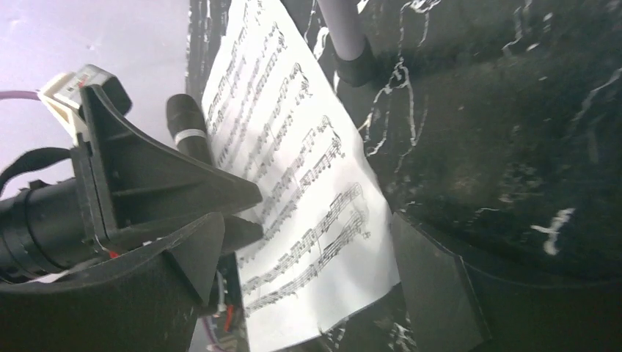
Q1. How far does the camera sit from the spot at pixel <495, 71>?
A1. Approx. 115 millimetres

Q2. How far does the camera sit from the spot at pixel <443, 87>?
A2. Approx. 132 millimetres

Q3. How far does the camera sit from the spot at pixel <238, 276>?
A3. Approx. 327 millimetres

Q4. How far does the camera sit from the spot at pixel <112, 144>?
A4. Approx. 181 millimetres

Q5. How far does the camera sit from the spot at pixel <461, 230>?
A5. Approx. 128 millimetres

